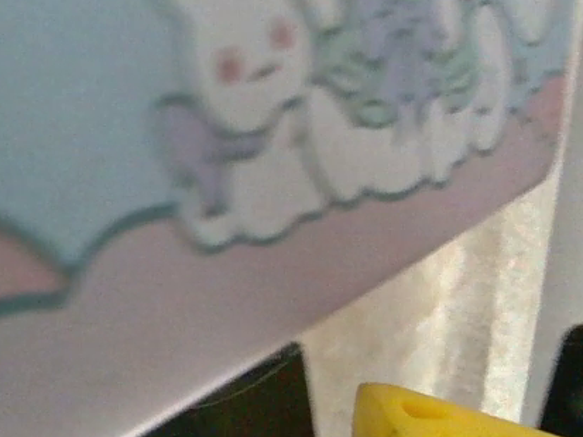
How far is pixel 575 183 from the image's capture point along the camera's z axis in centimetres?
60.9

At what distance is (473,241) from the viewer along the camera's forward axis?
0.347 metres

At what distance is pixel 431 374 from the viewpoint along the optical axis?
0.315 metres

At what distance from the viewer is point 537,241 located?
49.6cm

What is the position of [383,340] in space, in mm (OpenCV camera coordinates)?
(40, 54, 254)

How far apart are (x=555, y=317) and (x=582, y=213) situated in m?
0.110

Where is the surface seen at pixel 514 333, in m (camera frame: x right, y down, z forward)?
(0.176, 0.091, 0.468)

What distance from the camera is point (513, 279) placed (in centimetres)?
44.1

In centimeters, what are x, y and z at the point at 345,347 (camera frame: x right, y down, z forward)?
(2.1, 5.1, 22.4)

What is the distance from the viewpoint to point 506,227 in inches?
15.97

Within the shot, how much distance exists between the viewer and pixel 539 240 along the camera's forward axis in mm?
506

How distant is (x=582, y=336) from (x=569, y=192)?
0.490 metres

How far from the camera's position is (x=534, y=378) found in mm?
603

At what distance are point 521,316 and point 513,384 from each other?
58 millimetres

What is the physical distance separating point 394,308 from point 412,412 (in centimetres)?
19.0

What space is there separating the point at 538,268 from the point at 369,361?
0.325 metres

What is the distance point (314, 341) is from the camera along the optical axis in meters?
0.204

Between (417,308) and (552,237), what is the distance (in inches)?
15.40
